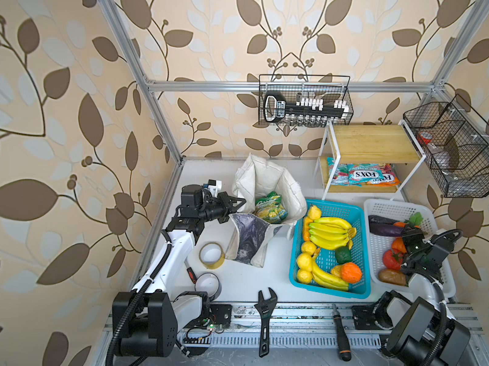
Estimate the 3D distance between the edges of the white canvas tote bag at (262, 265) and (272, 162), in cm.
40.2
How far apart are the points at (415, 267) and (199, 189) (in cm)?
65.5
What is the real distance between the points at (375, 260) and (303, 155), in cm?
63.4
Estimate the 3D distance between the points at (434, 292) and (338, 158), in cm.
43.1
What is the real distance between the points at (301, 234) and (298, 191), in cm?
21.4
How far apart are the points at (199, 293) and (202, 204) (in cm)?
27.3
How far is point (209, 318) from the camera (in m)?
0.692
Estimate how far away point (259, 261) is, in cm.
87.6
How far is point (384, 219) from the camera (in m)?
0.949
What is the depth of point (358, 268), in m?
0.763
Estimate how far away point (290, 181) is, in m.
0.829
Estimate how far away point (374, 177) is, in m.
0.880
